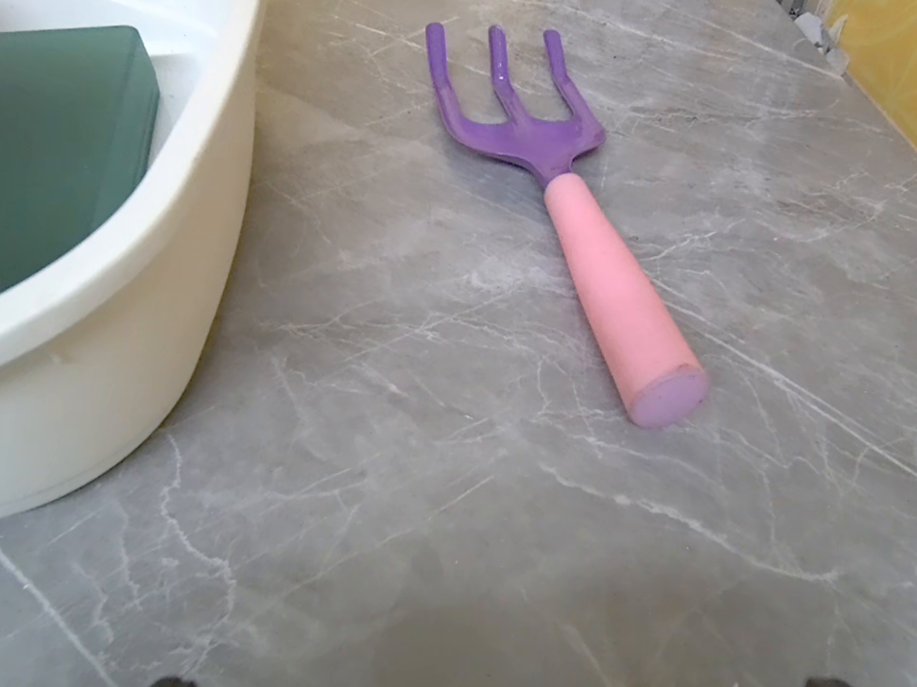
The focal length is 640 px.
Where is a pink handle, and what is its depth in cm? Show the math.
Location: (655, 371)
Edge pixels: (586, 314), (650, 282)
Size in the image = √((650 - 586)² + (314 - 282)²) = 72 px
True size ≈ 2.3 cm
Depth = focal length · true size / size in the image = 640 · 2.3 / 72 = 20.4 cm
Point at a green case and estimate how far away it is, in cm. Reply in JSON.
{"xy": [19, 163], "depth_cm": 21.7}
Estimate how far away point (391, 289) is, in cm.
23.4
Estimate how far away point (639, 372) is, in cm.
19.4
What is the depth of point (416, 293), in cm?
23.4
